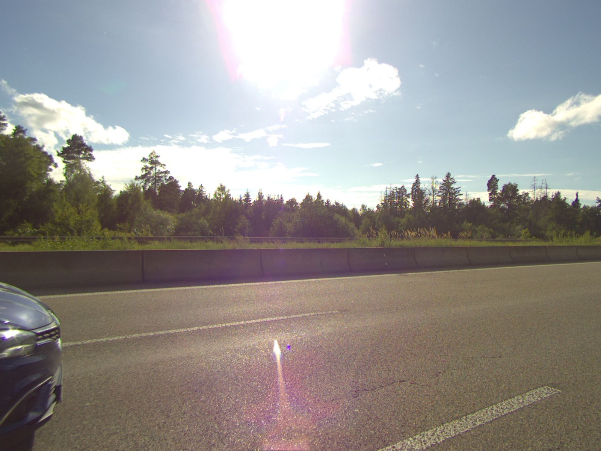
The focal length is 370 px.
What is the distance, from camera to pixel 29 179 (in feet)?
154

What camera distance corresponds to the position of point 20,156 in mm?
48389

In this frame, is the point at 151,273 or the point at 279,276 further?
the point at 279,276

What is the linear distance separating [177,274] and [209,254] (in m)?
1.10

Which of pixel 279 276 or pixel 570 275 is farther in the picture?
pixel 570 275

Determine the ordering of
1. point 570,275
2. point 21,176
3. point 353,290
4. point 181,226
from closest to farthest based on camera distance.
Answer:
1. point 353,290
2. point 570,275
3. point 21,176
4. point 181,226

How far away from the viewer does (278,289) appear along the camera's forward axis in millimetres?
8544

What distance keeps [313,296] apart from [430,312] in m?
2.32

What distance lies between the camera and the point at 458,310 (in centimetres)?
700

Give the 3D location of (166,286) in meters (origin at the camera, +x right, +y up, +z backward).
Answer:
(-3.16, -1.37, -8.57)

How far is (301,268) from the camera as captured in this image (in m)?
12.1

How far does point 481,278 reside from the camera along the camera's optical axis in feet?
37.7

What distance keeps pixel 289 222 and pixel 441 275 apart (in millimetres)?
65318

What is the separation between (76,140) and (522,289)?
76.8m

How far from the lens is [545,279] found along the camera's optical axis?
471 inches

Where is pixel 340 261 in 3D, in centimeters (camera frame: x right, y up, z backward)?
(141, -121, -1329)

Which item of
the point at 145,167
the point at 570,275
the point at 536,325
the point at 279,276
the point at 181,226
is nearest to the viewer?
the point at 536,325

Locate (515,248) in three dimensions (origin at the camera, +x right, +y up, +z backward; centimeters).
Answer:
(1106, -114, -1966)

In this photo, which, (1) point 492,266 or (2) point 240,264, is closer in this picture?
(2) point 240,264

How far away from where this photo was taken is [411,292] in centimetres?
861

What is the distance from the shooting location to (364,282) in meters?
10.1

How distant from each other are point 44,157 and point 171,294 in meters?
60.2

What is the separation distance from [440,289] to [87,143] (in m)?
73.5
